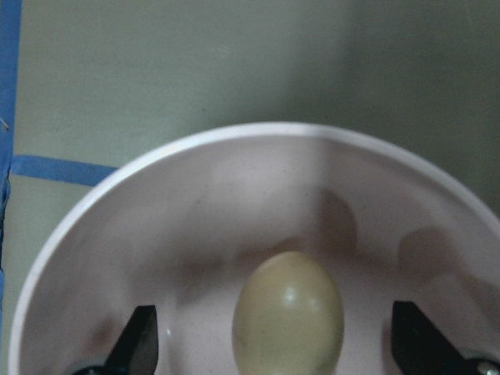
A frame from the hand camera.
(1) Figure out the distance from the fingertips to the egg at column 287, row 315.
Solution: ~22 millimeters
